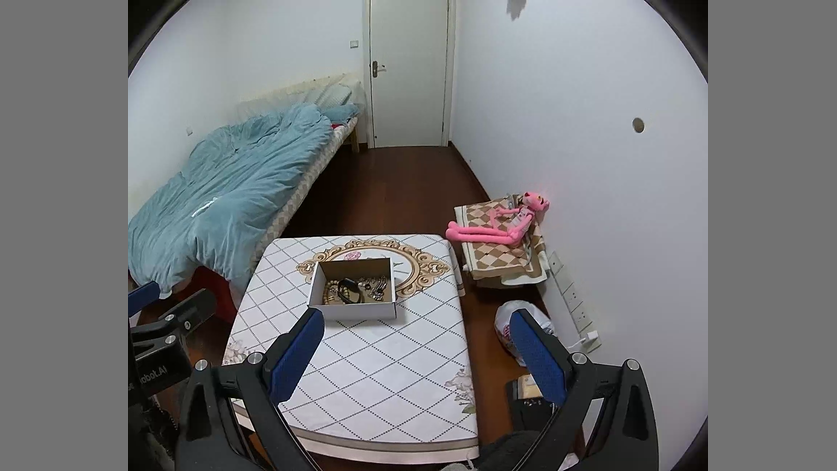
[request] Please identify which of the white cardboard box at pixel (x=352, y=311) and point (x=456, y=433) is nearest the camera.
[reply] point (x=456, y=433)
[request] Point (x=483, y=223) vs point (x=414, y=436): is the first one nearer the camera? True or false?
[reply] false
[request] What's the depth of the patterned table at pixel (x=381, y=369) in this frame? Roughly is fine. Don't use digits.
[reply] three hundred eighty-one millimetres
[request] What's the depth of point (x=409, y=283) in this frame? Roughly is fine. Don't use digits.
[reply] five hundred thirty-three millimetres
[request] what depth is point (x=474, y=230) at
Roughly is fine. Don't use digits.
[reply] nine hundred ninety-five millimetres
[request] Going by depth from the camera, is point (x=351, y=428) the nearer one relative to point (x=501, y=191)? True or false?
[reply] true
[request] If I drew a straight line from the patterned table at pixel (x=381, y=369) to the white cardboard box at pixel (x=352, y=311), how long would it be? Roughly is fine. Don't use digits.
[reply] one hundred thirty-one millimetres
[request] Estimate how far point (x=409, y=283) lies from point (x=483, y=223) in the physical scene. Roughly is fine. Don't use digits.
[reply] six hundred fifty-three millimetres
